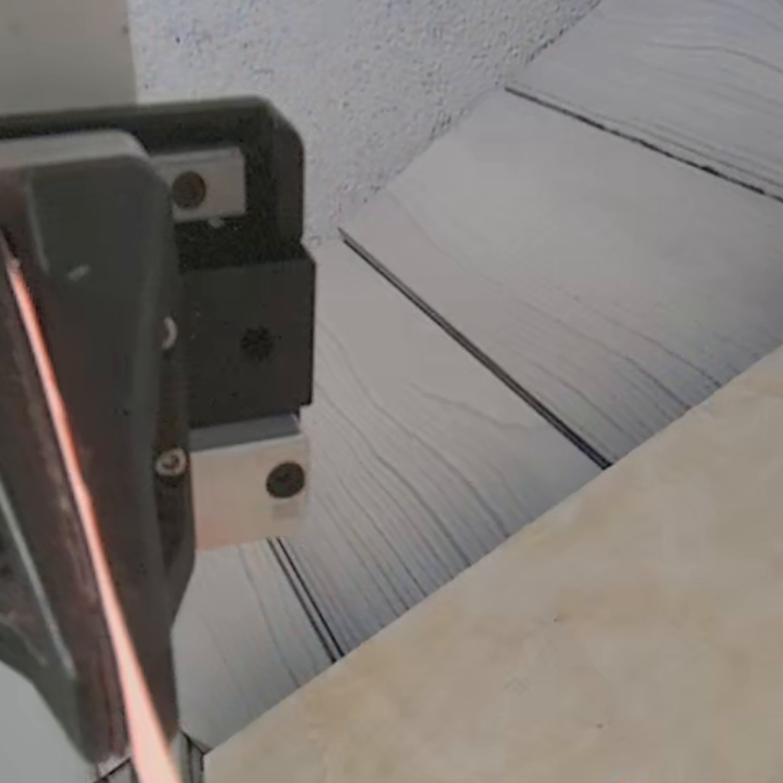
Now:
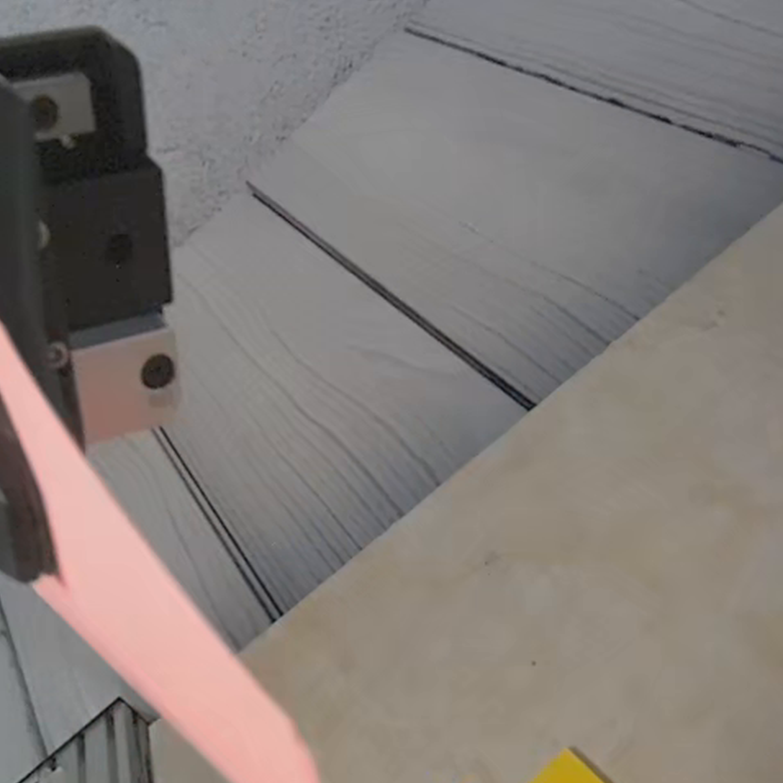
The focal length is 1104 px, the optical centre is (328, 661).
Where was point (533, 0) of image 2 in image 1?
[633, 66]
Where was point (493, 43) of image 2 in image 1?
[591, 106]
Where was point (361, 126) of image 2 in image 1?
[454, 180]
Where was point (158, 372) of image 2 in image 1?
moved
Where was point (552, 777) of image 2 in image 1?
out of view
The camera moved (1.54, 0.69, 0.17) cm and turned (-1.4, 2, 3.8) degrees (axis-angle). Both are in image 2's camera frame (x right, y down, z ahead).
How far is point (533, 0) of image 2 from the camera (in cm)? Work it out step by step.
Same point in image 1: (633, 66)
Lens distortion: small, but non-square pixels can throw off triangulation
Depth by eye ≈ 64.6 cm
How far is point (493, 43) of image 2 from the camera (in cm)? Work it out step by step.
Same point in image 1: (591, 106)
Lens distortion: small, but non-square pixels can throw off triangulation
Depth by eye ≈ 65.4 cm
